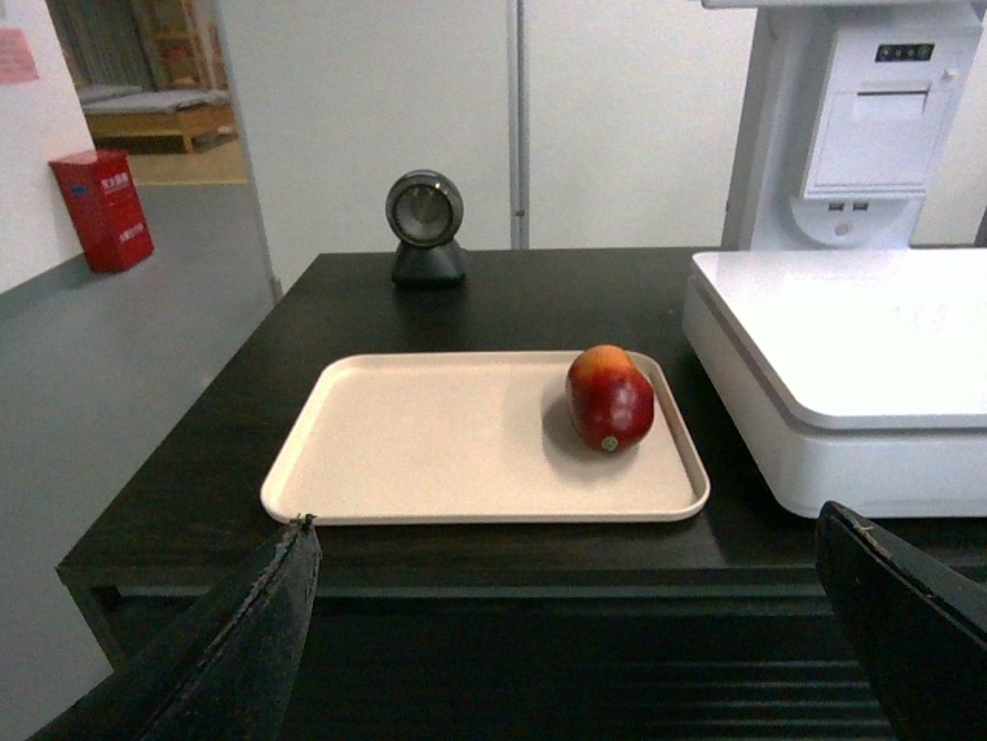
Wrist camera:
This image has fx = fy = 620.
(1) Does the dark red mango at pixel x=611, y=399 fit in 3.2 cm of space side to side?
Solution: nope
(2) Taking depth into account, what's the distance between the dark red mango at pixel x=611, y=399 and the beige tray at pixel x=431, y=446? [centimetres] Leave out the unit.
Solution: 14.3
(3) real length of the round black barcode scanner at pixel x=427, y=224? [centimetres] Leave out the unit.
Solution: 13.4
(4) In this image, is the round black barcode scanner at pixel x=427, y=224 narrower than 4.4 cm?
Solution: nope
(5) How far is the dark red mango at pixel x=611, y=399 from where the picture was taken? [centimetres] Leave out the unit.
Solution: 43.0
(6) How far into the scene is the beige tray at pixel x=431, y=446, counting from the camera? [centimetres] Leave out the unit.
Solution: 47.3
